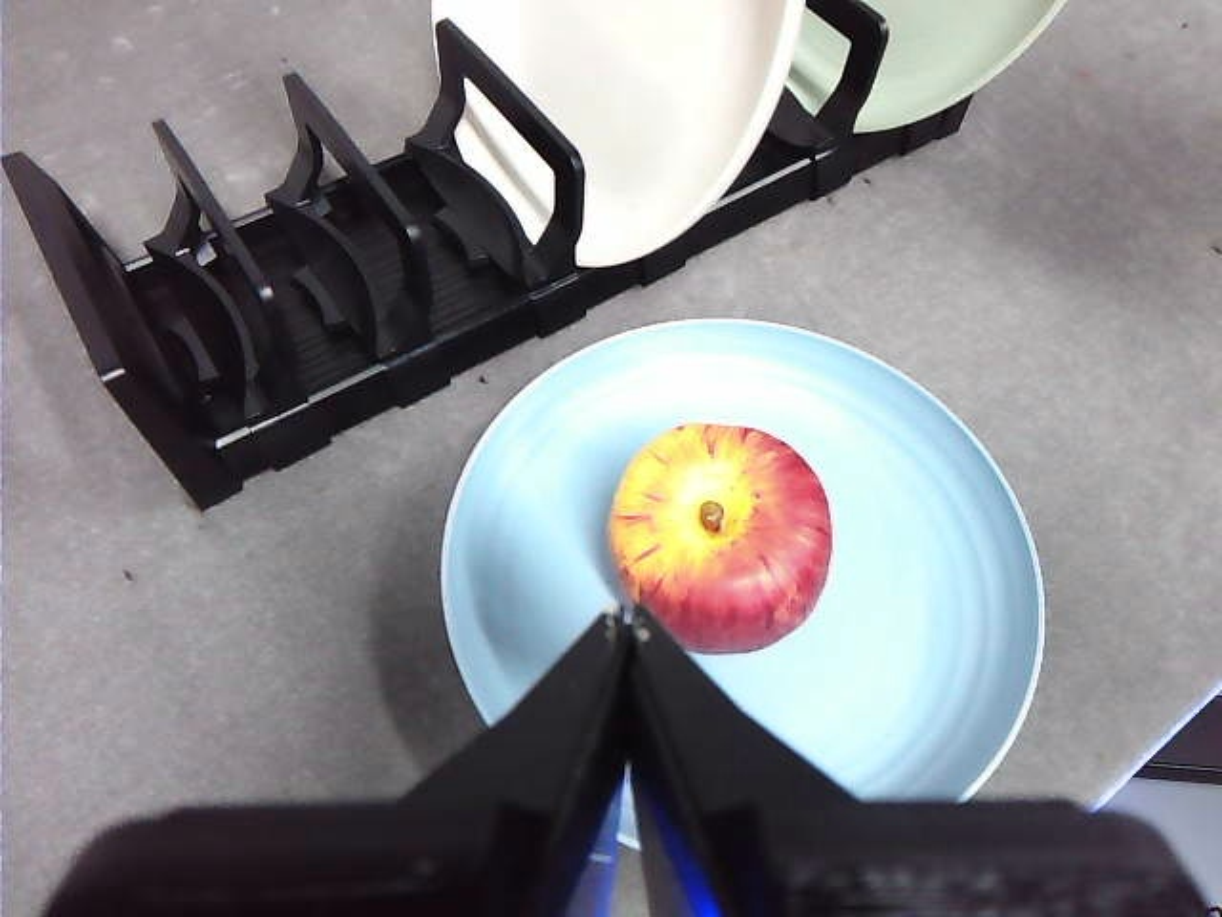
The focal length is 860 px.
Q: Placing a thin print of this photo face down on a lightbox and looking down through the paper, which side would the rack @ (264, 329) appear on: left or right?
A: Right
Q: Would the part of the blue plate @ (902, 688) be in the half of this photo touching the neighbouring image if the neighbour went on the left?
A: No
Q: Is less or more of the rack @ (264, 329) found on the photo's left half than on its right half?
A: More
